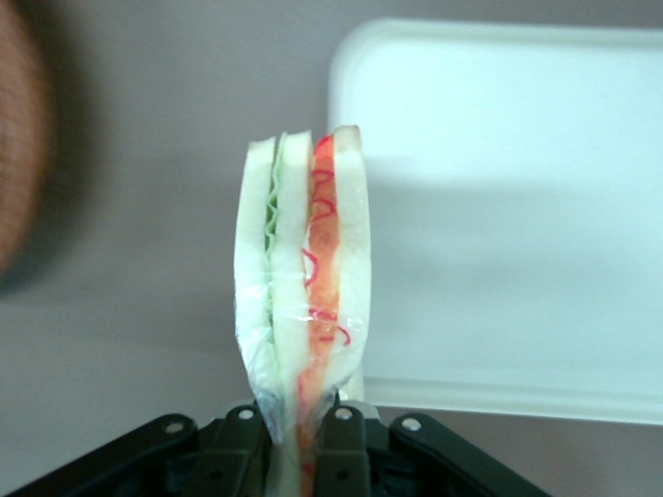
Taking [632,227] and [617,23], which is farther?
[632,227]

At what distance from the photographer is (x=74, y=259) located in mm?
300

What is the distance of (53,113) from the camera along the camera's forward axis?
0.264 meters

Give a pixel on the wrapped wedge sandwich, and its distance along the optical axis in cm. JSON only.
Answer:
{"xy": [306, 281], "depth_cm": 13.3}

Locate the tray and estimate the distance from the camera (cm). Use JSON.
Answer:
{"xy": [508, 207], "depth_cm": 27.1}

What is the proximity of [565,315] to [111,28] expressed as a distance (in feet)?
1.190

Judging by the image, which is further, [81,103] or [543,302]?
[543,302]

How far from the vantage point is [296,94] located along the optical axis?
256mm

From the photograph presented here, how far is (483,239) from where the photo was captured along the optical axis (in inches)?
11.01

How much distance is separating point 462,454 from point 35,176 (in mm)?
254

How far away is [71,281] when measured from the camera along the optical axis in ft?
1.005

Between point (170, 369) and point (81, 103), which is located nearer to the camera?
point (81, 103)

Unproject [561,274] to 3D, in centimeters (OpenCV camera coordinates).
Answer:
(16.2, 1.5, 28.4)

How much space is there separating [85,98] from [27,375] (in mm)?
239

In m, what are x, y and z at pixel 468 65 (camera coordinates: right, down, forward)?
(0.082, -0.115, 0.245)

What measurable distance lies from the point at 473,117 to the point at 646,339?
0.696 feet

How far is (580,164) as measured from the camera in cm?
25.9

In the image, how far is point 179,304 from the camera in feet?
1.014

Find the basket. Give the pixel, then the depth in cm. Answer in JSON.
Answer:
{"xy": [19, 155], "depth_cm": 22.1}

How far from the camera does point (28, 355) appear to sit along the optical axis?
33.1cm
